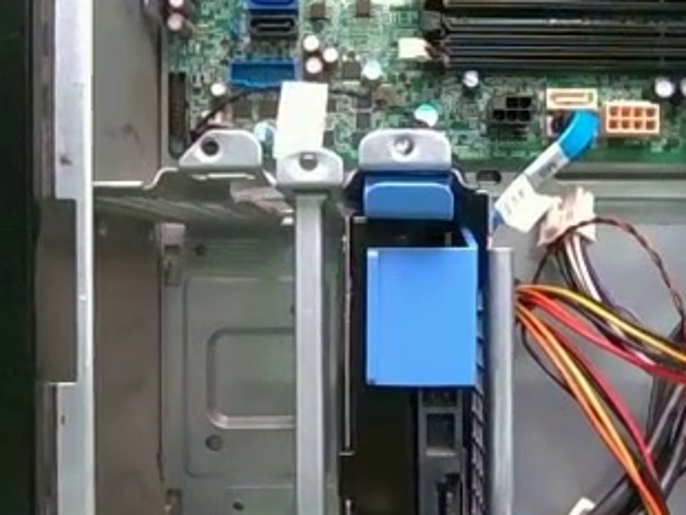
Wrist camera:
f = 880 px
In the actual world, point <658, 418> is how far from point <164, 228>?
Answer: About 183 mm.
For this image, determine the depth of point <253, 438>.
Answer: 324 mm.
200 mm: is point <78, 173> farther than that from the camera? Yes or no?
Answer: no
How far is point <191, 69> away from point <78, 173>?
Answer: They're about 160 mm apart.
From point <29, 467>, how far is point <253, 438>?
Answer: ~175 mm
